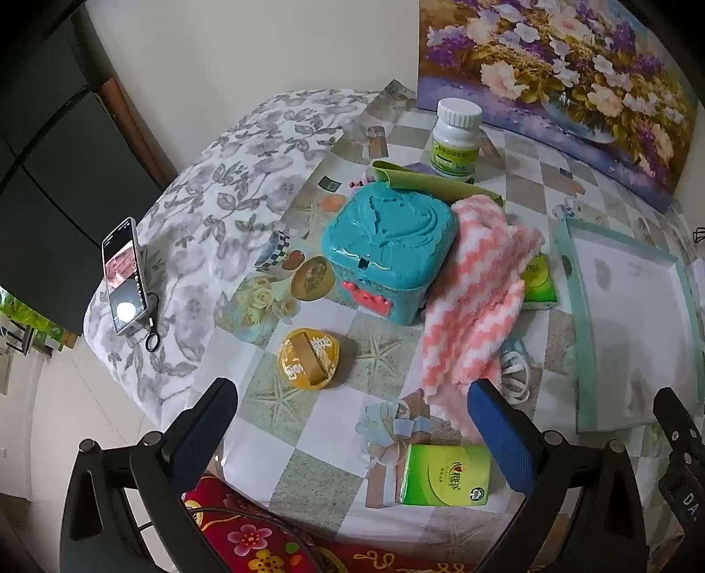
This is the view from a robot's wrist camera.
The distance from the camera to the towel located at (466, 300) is 184 millimeters.
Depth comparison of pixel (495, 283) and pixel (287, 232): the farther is pixel (287, 232).
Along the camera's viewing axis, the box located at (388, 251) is 166 millimeters out.
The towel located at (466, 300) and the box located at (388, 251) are 70 millimeters apart.
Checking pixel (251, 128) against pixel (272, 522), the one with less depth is pixel (272, 522).
